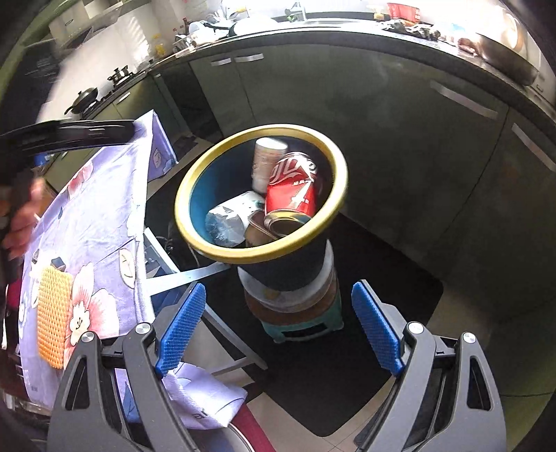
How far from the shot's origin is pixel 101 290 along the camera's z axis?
6.84 inches

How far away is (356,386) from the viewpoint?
1.886 ft

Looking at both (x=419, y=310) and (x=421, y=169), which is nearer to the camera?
(x=421, y=169)

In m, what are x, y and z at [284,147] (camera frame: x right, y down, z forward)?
(0.011, -0.123, 0.306)

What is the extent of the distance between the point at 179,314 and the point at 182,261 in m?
0.735

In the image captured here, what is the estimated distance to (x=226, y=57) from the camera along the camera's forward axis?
0.582 m

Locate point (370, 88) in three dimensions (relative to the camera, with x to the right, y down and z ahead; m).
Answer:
(0.208, -0.310, 0.366)

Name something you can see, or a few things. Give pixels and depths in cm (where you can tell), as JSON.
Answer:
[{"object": "plastic bottle", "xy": [232, 216], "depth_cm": 29.5}, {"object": "bin", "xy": [244, 255], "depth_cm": 20.9}, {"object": "small green stool", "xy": [302, 330]}, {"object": "purple flowered cloth", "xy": [101, 209], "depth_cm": 25.7}, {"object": "white bottle", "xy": [265, 163], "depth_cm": 31.2}, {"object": "dark floor mat", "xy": [382, 296]}]

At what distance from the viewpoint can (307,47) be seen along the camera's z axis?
378 mm

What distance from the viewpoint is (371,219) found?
0.759 meters

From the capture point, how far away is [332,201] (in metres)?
0.220

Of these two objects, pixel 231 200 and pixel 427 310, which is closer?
pixel 231 200

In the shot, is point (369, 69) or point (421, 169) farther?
point (421, 169)

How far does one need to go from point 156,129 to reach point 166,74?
1052mm

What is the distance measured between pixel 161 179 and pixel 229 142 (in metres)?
1.491

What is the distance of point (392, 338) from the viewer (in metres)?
0.064

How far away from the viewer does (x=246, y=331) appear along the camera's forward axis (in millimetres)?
785

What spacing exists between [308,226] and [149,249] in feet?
1.252
